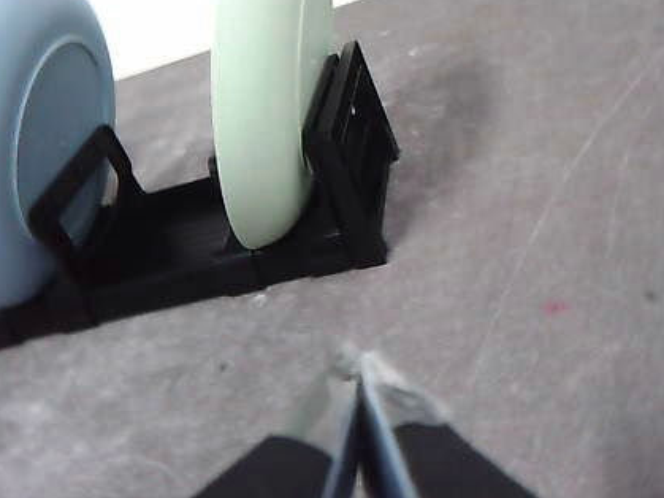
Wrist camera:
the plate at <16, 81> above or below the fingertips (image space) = Above.
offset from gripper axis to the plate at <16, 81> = 17 cm left / 1 cm up.
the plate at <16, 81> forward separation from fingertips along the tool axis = 24 cm.
